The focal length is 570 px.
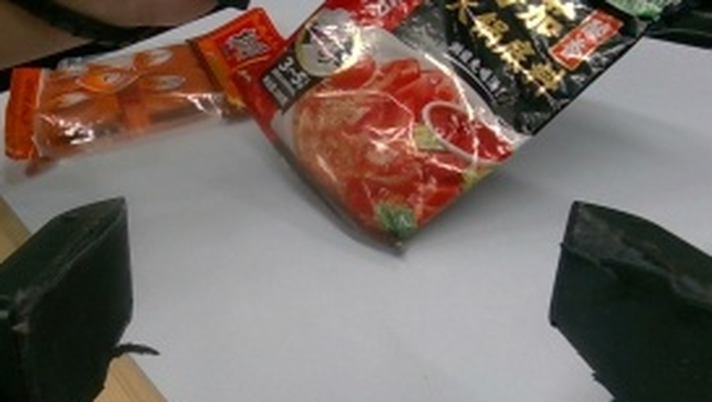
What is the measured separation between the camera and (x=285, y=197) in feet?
1.204

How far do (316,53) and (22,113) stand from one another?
0.264 m

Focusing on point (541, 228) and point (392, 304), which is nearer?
point (392, 304)

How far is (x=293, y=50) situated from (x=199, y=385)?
0.199 metres

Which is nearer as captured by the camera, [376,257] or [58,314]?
[58,314]

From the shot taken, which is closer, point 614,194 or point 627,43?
point 627,43

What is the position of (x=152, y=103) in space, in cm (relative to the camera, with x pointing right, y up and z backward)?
(-16.6, 8.0, -44.6)

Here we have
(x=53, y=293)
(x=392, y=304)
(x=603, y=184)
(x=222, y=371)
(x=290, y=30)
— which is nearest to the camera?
(x=53, y=293)

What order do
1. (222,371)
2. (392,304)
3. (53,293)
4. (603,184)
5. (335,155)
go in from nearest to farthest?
1. (53,293)
2. (222,371)
3. (392,304)
4. (335,155)
5. (603,184)

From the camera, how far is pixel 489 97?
1.040 feet

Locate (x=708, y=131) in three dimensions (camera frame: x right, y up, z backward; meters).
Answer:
(0.230, 0.046, -0.406)

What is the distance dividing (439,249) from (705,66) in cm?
30.5

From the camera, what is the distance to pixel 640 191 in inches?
14.09

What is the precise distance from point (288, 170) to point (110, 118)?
0.161 meters

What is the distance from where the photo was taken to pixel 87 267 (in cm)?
7.4

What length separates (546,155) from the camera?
1.286ft

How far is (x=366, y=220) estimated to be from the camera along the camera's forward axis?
32.3 cm

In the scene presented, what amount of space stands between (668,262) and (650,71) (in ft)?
1.494

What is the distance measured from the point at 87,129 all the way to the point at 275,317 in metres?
0.249

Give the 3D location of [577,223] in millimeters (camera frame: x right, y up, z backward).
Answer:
(34, -4, -94)

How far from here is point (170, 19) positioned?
0.306 metres

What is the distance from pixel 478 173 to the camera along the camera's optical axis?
31.5 cm

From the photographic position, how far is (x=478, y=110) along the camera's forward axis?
0.317 m
